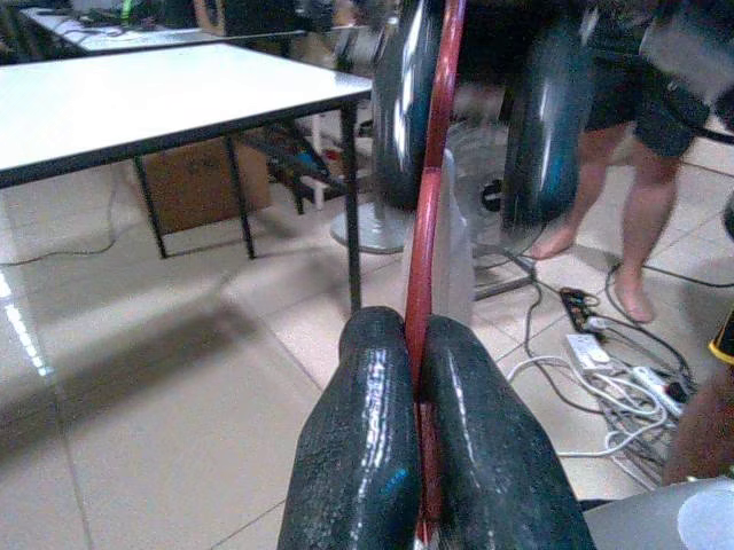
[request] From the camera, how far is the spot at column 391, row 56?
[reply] Depth: 4 in.
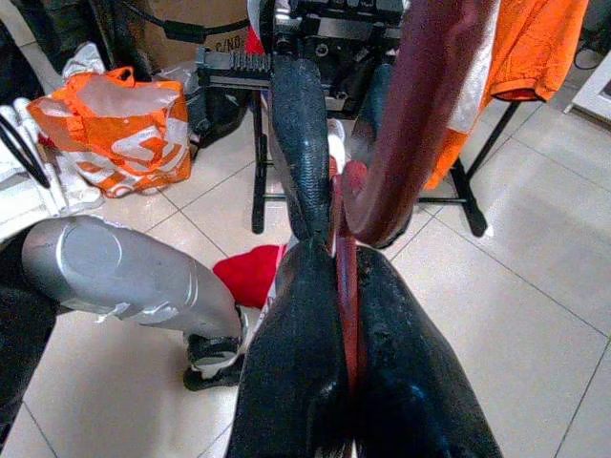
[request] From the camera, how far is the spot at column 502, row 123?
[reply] Depth: 40 in.
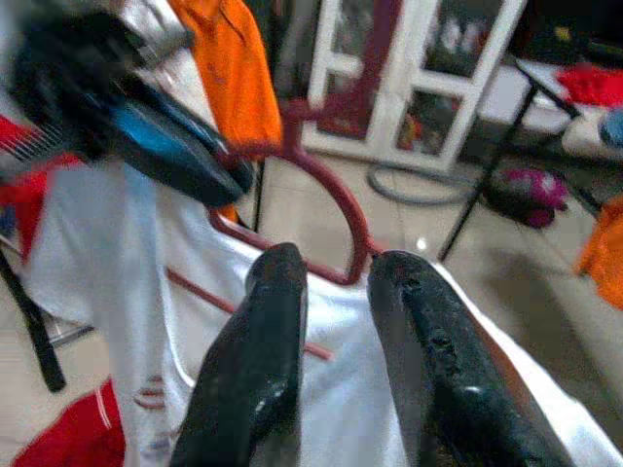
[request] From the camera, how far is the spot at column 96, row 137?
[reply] Depth: 6 in.
